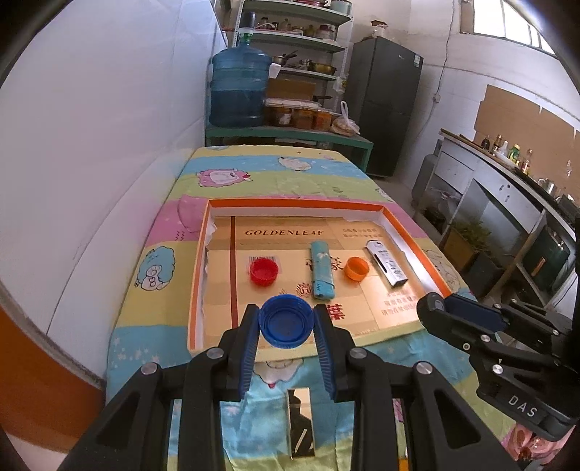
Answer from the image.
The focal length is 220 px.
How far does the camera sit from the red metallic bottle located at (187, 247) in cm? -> Not in view
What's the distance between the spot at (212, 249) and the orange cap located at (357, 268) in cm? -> About 18.2 cm
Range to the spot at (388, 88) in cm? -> About 146.3 cm
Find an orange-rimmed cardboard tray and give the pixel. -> (197, 261)
